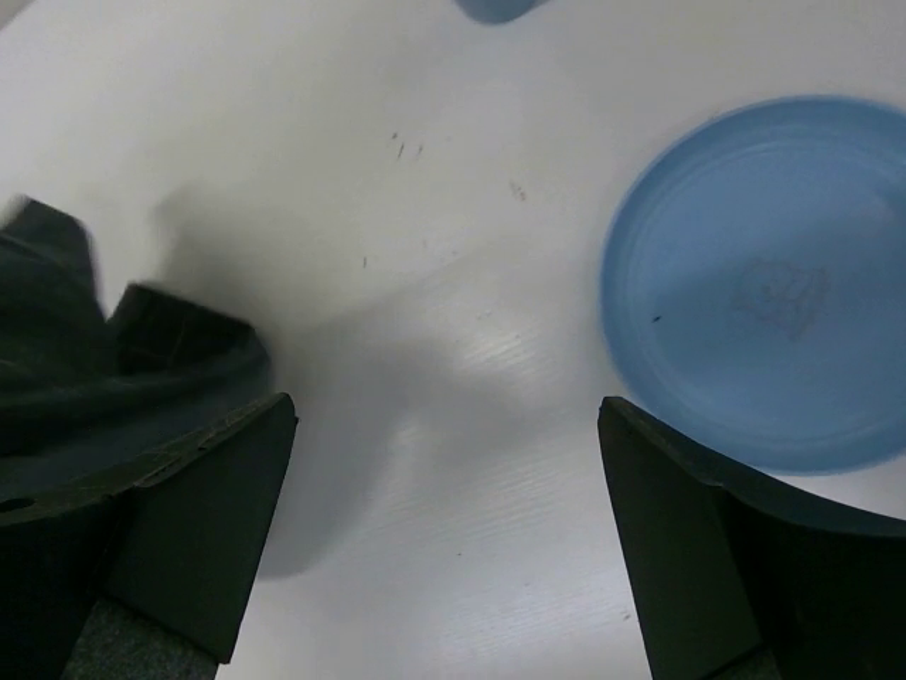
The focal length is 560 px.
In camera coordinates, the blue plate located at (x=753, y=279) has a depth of 318 mm.
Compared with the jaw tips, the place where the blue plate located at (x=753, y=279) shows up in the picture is higher.
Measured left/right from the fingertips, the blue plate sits 171 mm to the right.
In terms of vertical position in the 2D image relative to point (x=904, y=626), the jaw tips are further up.
